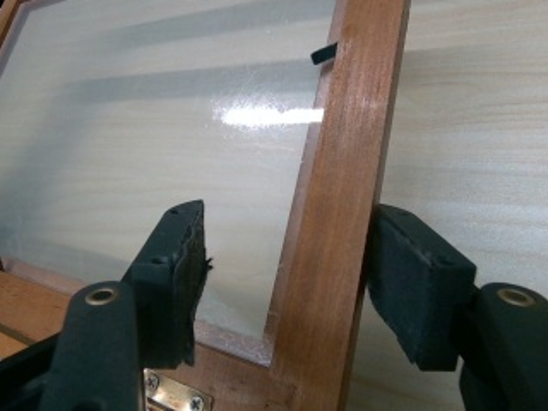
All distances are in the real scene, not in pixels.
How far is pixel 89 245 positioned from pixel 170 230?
14.7 centimetres

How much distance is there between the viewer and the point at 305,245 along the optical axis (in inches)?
3.42

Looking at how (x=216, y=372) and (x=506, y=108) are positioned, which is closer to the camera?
(x=216, y=372)

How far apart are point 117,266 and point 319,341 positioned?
14.5cm

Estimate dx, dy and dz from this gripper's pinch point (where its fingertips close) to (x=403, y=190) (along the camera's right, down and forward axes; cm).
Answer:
(4.9, -1.2, 4.0)

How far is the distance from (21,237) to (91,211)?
0.198 ft

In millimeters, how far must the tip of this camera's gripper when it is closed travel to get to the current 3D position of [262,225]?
57

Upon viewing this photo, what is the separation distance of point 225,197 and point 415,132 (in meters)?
0.092

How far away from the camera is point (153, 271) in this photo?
2.76 inches

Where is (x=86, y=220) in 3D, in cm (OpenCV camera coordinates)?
(-11.2, 0.9, 21.7)

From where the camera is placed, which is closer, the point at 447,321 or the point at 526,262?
the point at 447,321

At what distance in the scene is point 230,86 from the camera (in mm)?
218

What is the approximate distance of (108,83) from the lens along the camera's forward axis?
0.272m

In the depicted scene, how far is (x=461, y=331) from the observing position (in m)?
0.069

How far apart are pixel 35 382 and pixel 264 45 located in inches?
8.17

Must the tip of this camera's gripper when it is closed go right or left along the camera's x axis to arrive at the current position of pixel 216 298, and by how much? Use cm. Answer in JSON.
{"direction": "left", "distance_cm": 2.8}

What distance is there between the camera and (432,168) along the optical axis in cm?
15.2

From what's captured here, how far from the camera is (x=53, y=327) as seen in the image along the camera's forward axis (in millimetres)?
113

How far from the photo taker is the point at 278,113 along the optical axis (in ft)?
0.638

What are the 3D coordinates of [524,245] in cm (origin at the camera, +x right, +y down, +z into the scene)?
(8.4, 1.4, 12.9)

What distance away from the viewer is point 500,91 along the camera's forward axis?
6.11 inches

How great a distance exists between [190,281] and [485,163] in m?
0.122

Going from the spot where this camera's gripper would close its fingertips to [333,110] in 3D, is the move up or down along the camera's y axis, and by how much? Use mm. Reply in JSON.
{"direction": "up", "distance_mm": 32}

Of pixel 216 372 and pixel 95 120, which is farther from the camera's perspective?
pixel 95 120

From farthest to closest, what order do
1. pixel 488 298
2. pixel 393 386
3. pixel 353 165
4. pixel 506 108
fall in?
pixel 506 108, pixel 393 386, pixel 353 165, pixel 488 298

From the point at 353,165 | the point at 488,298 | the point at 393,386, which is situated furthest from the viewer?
the point at 393,386

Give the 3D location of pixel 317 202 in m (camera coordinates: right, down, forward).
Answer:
(0.010, -0.001, 0.090)
